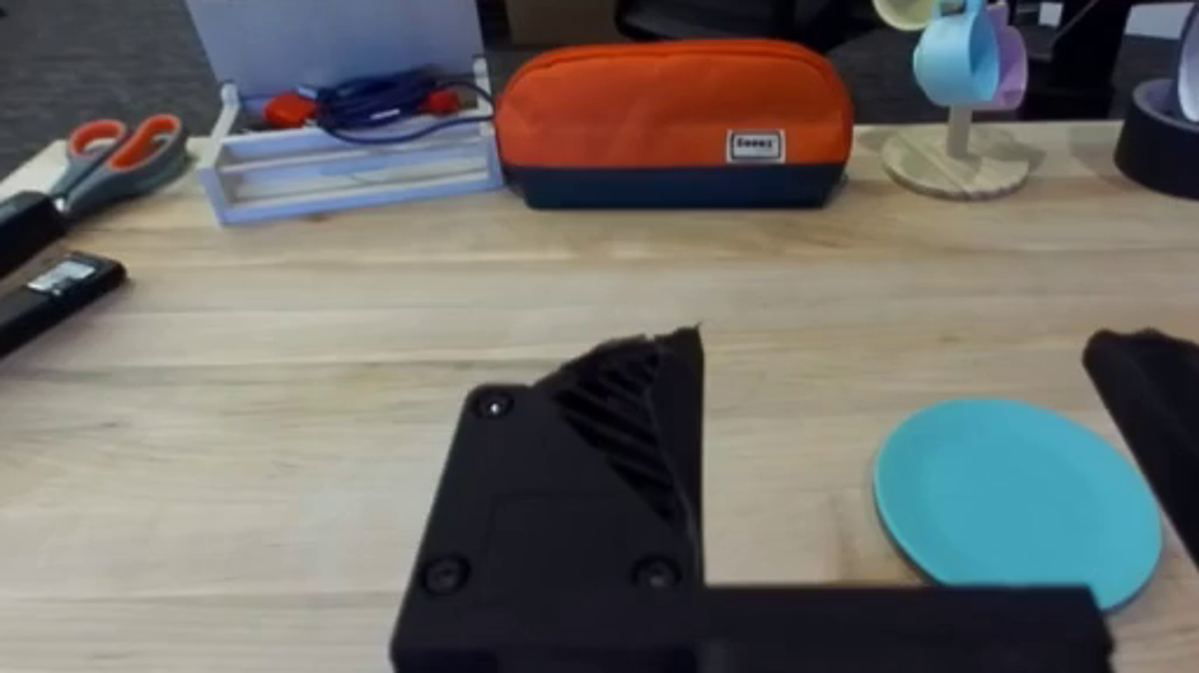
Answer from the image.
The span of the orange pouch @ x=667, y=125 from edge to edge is 10.4 cm.
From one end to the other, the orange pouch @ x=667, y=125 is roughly 23.1 cm.
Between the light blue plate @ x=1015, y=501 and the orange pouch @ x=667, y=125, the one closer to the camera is the light blue plate.
